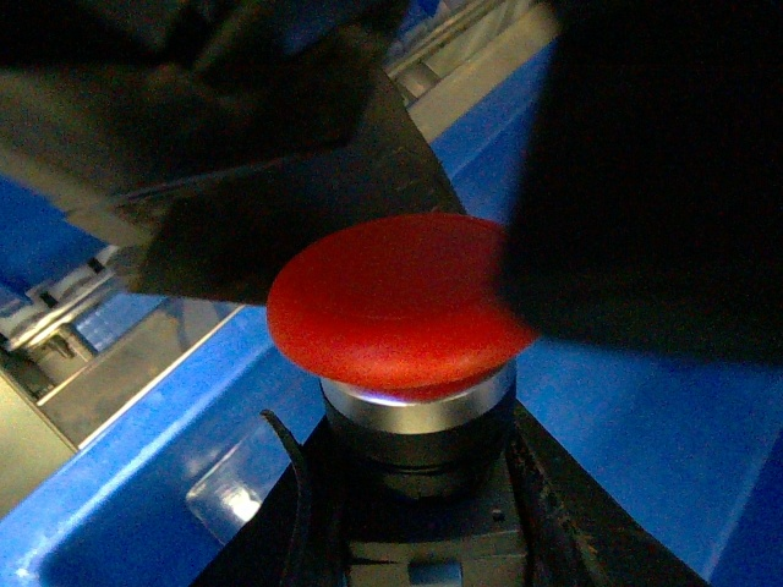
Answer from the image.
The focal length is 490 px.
The red button: how wide? About 0.029 m
how far away is the red button from the camera in this shot About 0.062 m
